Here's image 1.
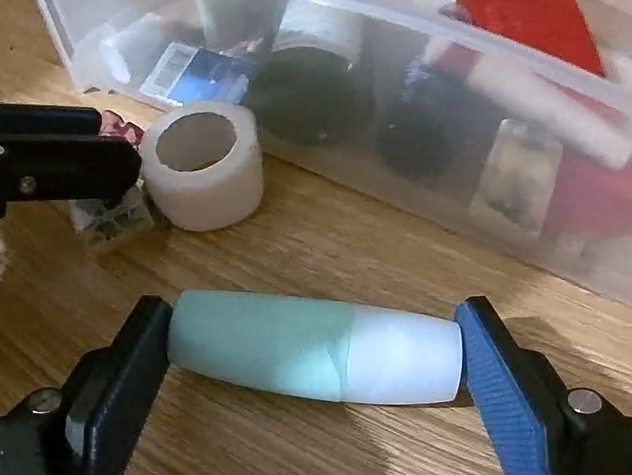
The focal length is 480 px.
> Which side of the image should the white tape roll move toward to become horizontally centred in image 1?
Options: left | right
right
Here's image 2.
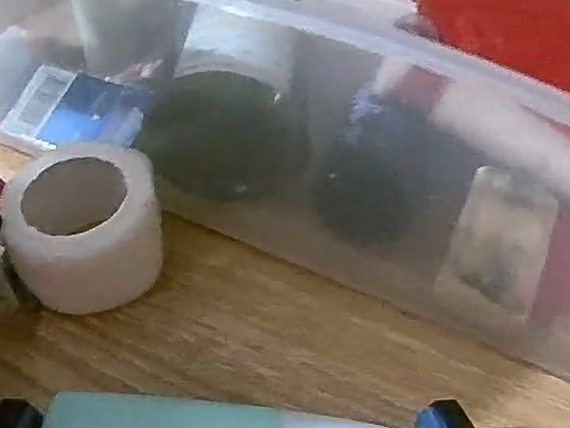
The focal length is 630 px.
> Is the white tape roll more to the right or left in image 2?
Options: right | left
left
